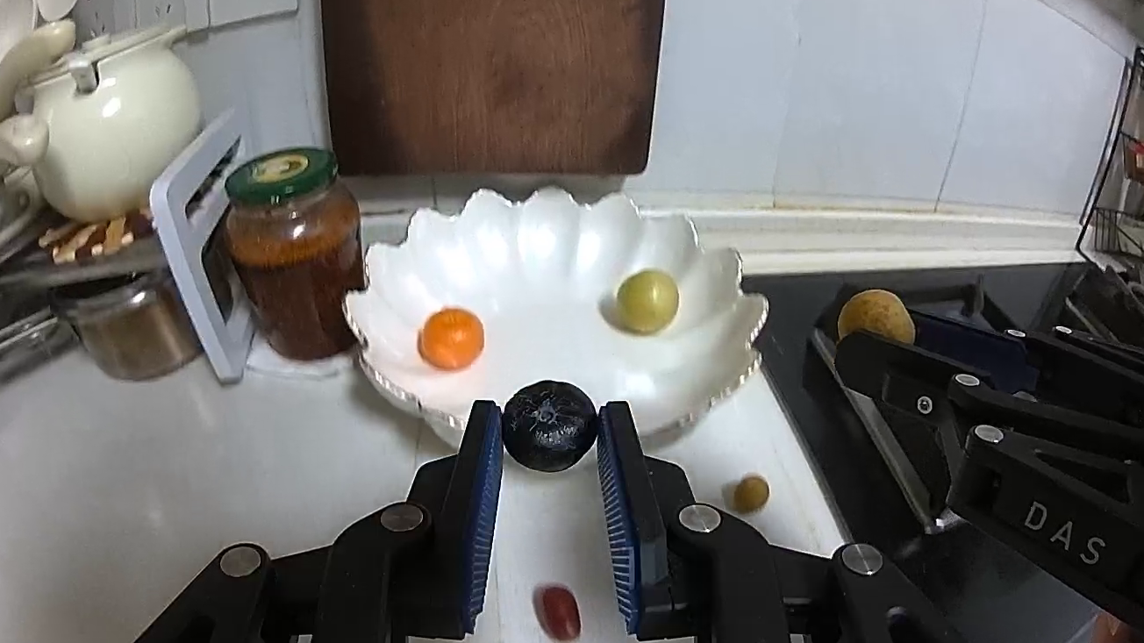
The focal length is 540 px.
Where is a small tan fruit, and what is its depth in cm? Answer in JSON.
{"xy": [752, 492], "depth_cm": 28.1}
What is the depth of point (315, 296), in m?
0.349
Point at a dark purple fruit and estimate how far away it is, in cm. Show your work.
Location: (547, 425)
Edges: (550, 381), (550, 472)
Apparent size = 472 − 381 = 91 px
Real size ≈ 2.1 cm
Distance = focal length × real size ÷ apparent size = 540 × 2.1 ÷ 91 = 12.5 cm
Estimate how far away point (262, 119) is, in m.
0.423
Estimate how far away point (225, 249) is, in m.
0.360
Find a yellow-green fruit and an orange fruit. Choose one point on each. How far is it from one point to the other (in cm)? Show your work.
Yellow-green fruit: pixel (647, 302), depth ≈ 39.0 cm
Orange fruit: pixel (450, 338), depth ≈ 36.1 cm
Difference in the image plane ≈ 14.1 cm
Depth difference = 39.0 − 36.1 = 2.9 cm
Straight-line distance = √(difference in the image plane² + depth difference²) = √(14.1² + 2.9²) = 14.4 cm
